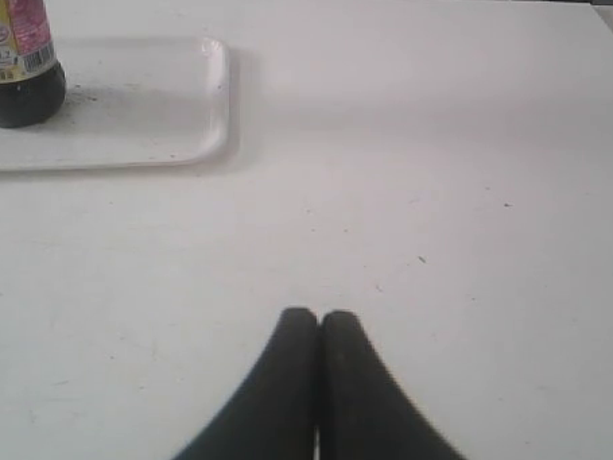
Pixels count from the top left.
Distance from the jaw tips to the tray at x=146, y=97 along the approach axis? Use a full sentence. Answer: The fingertips would draw even with the tray at x=146, y=97 after a forward move of 0.398 m.
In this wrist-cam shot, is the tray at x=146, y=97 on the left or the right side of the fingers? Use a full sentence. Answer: The tray at x=146, y=97 is positioned to the gripper's left.
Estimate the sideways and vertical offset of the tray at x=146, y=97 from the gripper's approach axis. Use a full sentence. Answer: The alignment correction needed for the tray at x=146, y=97 in the gripper's frame is 0.126 m left and 0.044 m down.
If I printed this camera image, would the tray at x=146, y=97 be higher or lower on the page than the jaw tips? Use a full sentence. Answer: In the camera image, the tray at x=146, y=97 appears higher than the jaw tips.
